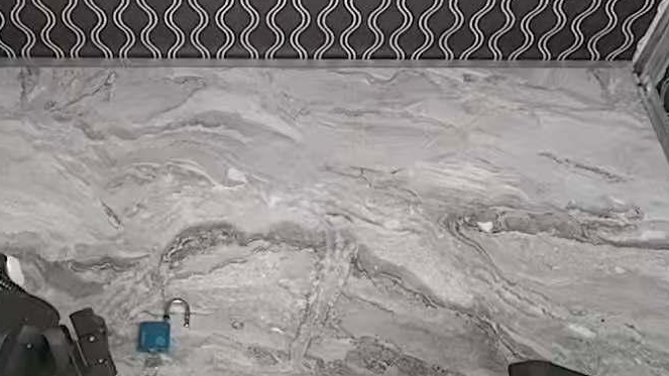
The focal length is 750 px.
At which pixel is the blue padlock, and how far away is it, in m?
(159, 337), 0.923 m
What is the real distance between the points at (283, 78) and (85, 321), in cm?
62.7
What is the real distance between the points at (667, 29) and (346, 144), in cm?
53.9
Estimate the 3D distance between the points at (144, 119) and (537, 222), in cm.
58.8
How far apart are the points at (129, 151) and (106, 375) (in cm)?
49.4
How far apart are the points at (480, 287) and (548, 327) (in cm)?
9.2
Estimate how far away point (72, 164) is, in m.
1.096
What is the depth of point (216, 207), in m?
1.056
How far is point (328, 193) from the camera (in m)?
1.073
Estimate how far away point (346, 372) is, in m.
0.904
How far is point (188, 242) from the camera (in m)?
1.019
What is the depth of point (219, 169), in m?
1.092
